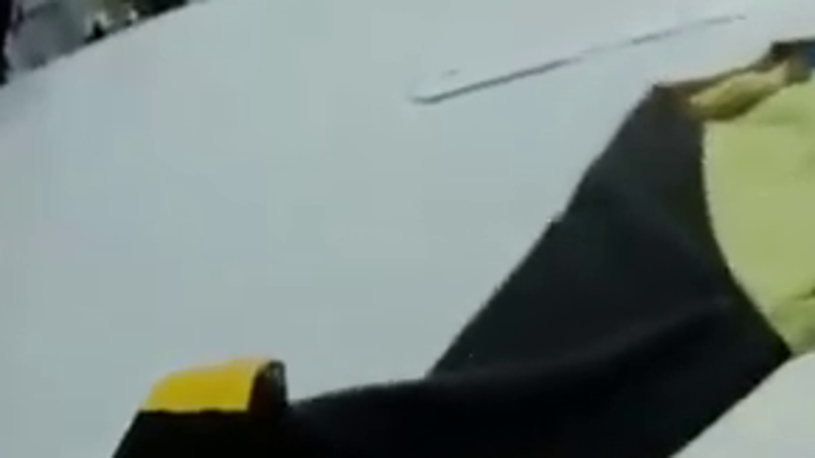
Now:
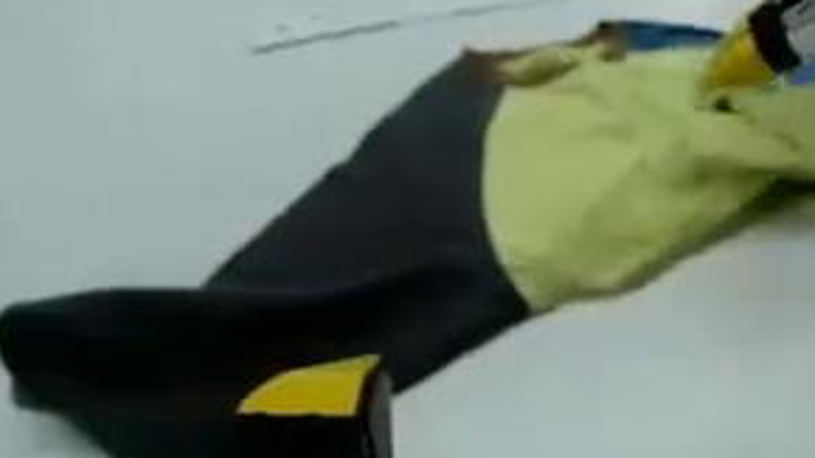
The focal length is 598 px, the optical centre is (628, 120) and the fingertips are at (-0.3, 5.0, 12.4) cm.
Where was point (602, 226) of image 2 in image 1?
out of view
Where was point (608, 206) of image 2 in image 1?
out of view
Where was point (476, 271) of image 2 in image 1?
[733, 317]
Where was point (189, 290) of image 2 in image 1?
[429, 380]
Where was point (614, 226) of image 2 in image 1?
out of view
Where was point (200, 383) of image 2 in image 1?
out of view
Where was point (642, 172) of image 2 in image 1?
out of view
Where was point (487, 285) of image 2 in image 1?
[747, 330]
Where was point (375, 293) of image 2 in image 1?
[643, 352]
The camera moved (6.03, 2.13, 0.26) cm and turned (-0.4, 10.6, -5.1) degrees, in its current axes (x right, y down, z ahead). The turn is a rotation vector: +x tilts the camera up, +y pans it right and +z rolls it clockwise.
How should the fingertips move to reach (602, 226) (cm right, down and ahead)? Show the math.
Match in image 1: out of view, so can't triangulate
Depth by eye: about 28.3 cm
Right of the camera = (x - centre x) * depth / focal length = (602 - 628) * 28.3 / 598 = -1.2 cm
Down from the camera = (y - centre y) * depth / focal length = (226 - 120) * 28.3 / 598 = 5.0 cm
Offset = (right, down, depth) - fingertips = (-1.2, 5.0, 28.3) - (-0.3, 5.0, 12.4) = (-0.9, 0.0, 15.9) cm
Between the fingers? no
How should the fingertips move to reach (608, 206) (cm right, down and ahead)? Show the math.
Match in image 1: out of view, so can't triangulate
Depth by eye: about 29.7 cm
Right of the camera = (x - centre x) * depth / focal length = (608 - 628) * 29.7 / 598 = -1.0 cm
Down from the camera = (y - centre y) * depth / focal length = (206 - 120) * 29.7 / 598 = 4.3 cm
Offset = (right, down, depth) - fingertips = (-1.0, 4.3, 29.7) - (-0.3, 5.0, 12.4) = (-0.7, -0.7, 17.3) cm
Between the fingers? no
